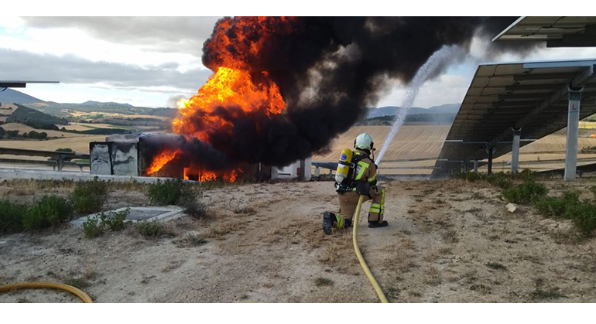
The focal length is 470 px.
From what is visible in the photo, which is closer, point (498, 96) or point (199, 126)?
point (498, 96)

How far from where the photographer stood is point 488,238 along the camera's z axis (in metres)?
7.52

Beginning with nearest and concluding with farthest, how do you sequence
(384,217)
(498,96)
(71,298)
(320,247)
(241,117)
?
1. (71,298)
2. (320,247)
3. (384,217)
4. (498,96)
5. (241,117)

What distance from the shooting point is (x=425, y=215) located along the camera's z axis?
31.2 ft

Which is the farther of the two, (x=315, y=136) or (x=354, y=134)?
(x=354, y=134)

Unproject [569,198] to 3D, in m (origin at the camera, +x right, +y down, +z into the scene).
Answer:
(4.72, 0.63, 8.21)

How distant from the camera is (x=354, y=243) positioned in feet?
23.5

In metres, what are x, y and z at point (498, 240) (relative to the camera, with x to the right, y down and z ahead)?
(3.14, 1.23, 7.40)

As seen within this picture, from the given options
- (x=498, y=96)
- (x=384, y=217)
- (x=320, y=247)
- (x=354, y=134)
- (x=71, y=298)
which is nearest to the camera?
(x=71, y=298)

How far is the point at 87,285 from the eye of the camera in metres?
6.16

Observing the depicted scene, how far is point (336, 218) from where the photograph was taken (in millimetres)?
8445

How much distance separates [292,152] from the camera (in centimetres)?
2248

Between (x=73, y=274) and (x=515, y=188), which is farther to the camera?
(x=515, y=188)

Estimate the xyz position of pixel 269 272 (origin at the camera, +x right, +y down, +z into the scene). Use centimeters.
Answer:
(-38, 150, 639)

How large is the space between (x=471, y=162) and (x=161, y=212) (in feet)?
73.1

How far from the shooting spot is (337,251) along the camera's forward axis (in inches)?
281

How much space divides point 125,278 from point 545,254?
5787 mm

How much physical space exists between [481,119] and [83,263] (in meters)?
15.8

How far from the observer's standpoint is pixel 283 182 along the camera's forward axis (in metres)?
17.7

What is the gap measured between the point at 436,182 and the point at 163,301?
414 inches

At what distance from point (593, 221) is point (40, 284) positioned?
7575mm

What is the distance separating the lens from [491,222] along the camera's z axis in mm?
8445

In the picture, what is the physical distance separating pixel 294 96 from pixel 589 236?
16.3 metres
